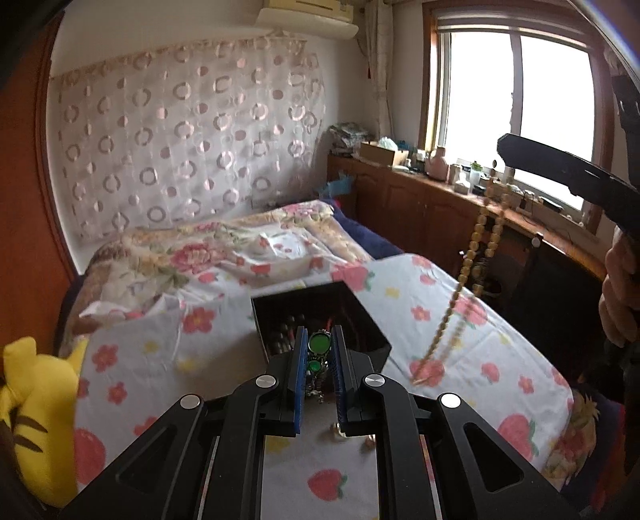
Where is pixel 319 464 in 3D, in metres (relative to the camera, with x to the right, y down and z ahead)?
(0.000, 0.184, 0.183)

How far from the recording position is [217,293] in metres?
0.790

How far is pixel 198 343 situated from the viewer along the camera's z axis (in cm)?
29.7

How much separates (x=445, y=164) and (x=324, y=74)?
132.7 centimetres

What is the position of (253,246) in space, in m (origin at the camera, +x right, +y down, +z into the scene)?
(-0.287, -0.113, 1.037)

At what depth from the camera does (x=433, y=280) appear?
1.465 feet

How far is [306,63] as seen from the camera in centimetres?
152.8

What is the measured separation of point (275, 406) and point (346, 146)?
221.3cm

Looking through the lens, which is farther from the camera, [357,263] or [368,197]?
[368,197]

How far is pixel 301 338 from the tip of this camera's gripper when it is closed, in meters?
0.024

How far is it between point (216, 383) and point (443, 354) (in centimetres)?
29.7

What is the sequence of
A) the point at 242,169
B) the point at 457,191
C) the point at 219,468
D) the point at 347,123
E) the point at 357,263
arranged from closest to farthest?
1. the point at 219,468
2. the point at 357,263
3. the point at 457,191
4. the point at 242,169
5. the point at 347,123

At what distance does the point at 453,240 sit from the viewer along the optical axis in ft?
4.295

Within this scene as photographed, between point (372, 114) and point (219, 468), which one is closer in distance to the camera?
point (219, 468)

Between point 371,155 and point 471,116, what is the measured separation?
90.2cm

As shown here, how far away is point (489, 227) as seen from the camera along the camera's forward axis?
1.092 metres

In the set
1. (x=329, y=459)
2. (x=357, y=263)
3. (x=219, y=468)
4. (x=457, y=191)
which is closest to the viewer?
(x=219, y=468)

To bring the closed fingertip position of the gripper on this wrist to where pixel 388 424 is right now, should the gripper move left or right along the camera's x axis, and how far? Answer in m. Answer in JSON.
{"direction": "right", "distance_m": 0.019}

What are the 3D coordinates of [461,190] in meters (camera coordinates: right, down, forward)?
(0.863, -0.496, 1.256)

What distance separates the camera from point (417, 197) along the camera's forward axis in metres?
1.459

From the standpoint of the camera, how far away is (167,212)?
1.665 metres

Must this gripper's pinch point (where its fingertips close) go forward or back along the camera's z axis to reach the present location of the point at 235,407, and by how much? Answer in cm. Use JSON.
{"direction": "back", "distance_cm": 6.7}

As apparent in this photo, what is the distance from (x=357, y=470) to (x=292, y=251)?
3.052ft

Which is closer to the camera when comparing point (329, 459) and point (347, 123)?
point (329, 459)

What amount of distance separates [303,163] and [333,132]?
41.6 centimetres

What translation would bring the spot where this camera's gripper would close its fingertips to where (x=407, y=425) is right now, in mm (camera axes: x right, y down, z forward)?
(25, 8, -74)

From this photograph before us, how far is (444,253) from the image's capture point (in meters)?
1.384
